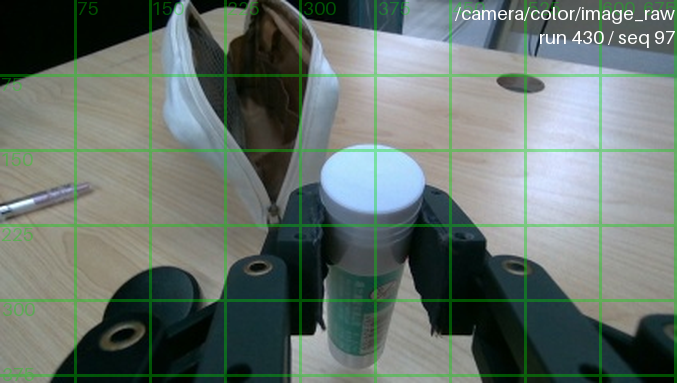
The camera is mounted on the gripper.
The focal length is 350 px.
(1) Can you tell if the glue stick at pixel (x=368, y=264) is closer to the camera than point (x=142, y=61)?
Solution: yes
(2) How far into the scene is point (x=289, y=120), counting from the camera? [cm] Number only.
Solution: 23.5
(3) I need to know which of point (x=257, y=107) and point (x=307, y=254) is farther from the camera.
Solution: point (x=257, y=107)
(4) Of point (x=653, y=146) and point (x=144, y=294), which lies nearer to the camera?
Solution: point (x=144, y=294)
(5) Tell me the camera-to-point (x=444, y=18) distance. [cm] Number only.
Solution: 251.6
